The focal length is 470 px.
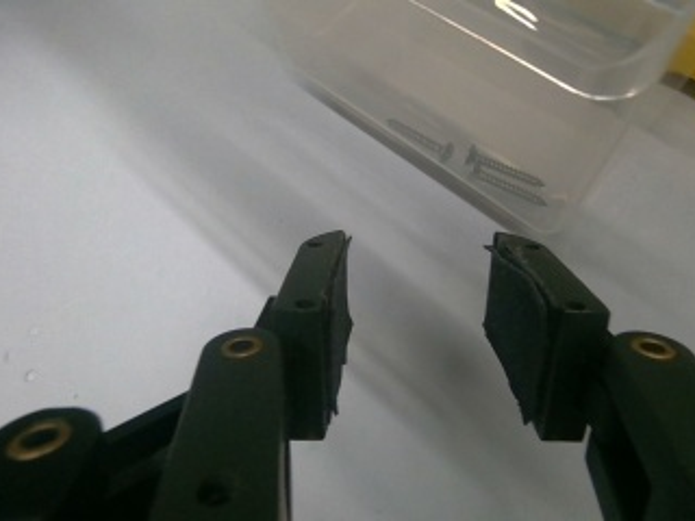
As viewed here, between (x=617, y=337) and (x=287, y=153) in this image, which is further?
(x=287, y=153)

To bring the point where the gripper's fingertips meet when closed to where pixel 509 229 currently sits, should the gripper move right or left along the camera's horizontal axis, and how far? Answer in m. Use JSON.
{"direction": "right", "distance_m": 0.038}

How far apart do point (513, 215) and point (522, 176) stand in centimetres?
1.7

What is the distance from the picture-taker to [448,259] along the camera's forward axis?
15.4cm

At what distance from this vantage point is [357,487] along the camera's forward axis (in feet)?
0.420

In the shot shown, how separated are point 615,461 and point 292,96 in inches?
6.72

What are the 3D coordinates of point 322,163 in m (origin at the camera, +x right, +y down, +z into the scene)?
(-0.009, -0.036, 0.176)

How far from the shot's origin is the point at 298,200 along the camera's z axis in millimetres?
170

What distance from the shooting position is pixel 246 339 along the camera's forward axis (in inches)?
2.90

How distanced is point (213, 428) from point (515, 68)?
182mm

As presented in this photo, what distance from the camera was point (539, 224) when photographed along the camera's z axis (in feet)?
0.509

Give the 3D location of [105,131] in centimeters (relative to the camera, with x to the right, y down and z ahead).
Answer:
(-9.6, -5.1, 19.4)

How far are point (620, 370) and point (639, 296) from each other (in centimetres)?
9.3

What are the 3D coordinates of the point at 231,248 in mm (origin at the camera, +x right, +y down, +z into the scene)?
(-39, -4, 165)

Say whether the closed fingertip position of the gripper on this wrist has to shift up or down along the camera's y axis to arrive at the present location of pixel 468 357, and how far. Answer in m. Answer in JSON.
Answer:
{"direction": "down", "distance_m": 0.023}

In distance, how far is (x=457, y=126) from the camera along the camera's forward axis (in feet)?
0.580

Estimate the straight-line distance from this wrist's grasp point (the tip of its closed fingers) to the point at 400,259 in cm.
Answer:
4.5

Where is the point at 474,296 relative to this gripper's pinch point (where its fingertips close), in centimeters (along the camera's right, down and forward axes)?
(2.3, 0.5, 3.6)

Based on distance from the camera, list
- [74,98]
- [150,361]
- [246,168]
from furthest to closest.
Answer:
[74,98] → [246,168] → [150,361]

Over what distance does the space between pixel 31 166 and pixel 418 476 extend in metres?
0.181

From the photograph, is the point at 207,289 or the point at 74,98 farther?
the point at 74,98

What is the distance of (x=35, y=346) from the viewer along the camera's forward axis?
0.514 feet

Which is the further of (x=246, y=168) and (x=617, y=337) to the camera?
(x=246, y=168)

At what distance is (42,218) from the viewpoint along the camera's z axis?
0.586 feet

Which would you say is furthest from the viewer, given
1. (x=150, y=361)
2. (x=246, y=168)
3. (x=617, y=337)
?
(x=246, y=168)

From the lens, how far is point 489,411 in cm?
13.2

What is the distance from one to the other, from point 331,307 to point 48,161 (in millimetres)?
162
